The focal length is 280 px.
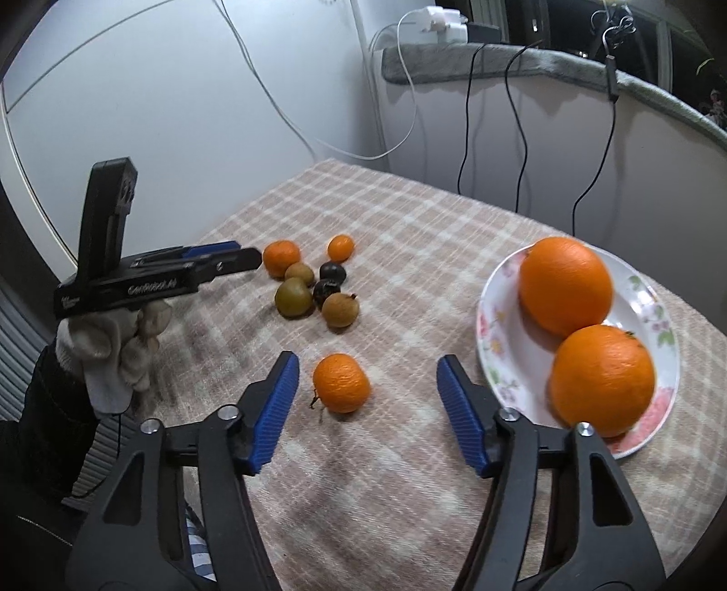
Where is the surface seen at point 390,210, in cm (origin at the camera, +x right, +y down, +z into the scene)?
(2.9, -9.0, 32.3)

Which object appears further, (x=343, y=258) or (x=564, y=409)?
(x=343, y=258)

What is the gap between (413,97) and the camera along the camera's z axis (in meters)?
0.444

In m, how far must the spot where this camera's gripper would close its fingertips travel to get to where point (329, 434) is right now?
0.075

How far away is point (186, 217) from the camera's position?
35.6cm

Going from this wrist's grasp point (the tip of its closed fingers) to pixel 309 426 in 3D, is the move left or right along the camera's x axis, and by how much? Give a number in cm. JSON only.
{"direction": "left", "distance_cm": 4.0}

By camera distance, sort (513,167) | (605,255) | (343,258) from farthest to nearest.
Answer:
(513,167)
(343,258)
(605,255)

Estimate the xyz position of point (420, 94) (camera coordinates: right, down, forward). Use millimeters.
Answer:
(103, -362, 428)

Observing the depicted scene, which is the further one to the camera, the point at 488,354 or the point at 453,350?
the point at 453,350

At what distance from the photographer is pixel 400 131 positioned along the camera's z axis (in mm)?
526

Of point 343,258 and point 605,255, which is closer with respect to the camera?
point 605,255

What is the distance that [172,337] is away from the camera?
0.811 feet

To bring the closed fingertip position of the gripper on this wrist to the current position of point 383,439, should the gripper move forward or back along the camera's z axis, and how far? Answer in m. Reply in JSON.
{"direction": "forward", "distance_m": 0.028}

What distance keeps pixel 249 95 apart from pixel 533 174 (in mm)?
482

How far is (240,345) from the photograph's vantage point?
0.229 metres

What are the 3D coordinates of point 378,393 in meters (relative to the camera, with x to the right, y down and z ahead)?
(0.009, 0.073, 0.181)

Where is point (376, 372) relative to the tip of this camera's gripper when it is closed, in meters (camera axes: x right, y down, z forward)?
(0.007, 0.025, 0.064)

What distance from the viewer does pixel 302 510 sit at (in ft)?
0.424

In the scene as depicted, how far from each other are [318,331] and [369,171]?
0.291 metres

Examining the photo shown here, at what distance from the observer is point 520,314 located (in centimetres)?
18.5

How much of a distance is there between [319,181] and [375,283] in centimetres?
25.3

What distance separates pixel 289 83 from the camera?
0.368 metres

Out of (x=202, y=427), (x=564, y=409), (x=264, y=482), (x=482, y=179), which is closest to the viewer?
(x=202, y=427)

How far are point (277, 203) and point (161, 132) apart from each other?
21.8 cm

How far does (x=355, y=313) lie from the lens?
8.59 inches

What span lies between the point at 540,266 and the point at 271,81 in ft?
1.502

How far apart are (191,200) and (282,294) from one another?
0.266 m
